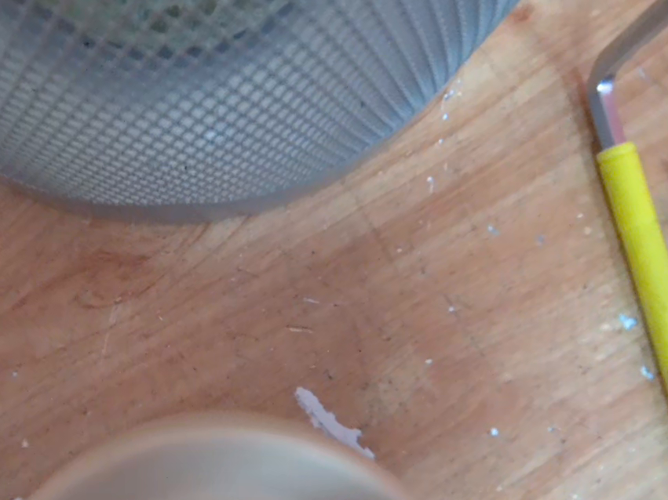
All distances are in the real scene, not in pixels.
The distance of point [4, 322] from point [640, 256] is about 0.186 m.
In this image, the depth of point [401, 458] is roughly 0.151 m.
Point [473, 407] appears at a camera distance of 0.160 m.
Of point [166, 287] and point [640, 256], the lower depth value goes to point [166, 287].
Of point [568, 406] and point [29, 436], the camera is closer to point [29, 436].
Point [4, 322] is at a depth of 0.136 m.
